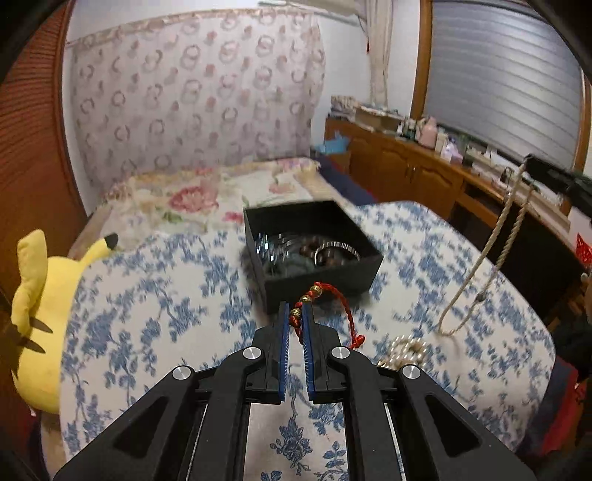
Would the surface at column 251, row 107 be more than 3 m from the camera in this shot? Yes or no? Answer: no
Along the optical axis, what's the offset from the surface at column 294, row 435 to the surface at column 442, row 96? Answer: approx. 1.1 m
What is the distance between the surface at column 348, row 248 and the surface at column 254, row 151, measured point to point? Answer: approx. 2.0 m
I'd like the distance from the camera to the surface at column 348, row 248. Answer: approx. 0.3 m
